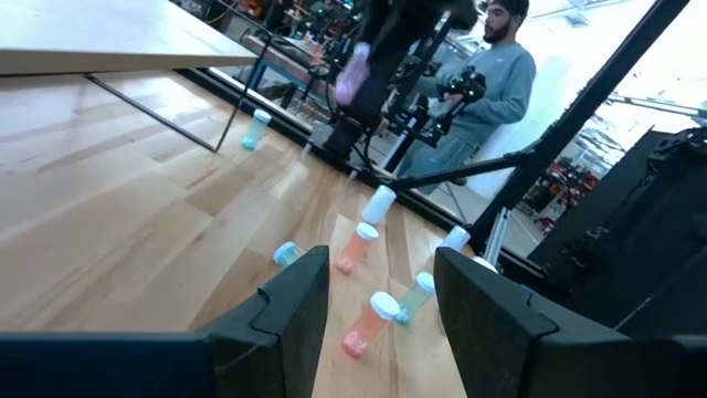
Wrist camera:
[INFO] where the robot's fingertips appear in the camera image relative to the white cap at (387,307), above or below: above
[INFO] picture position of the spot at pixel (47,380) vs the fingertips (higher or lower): lower
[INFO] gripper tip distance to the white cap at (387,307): 21.2 cm
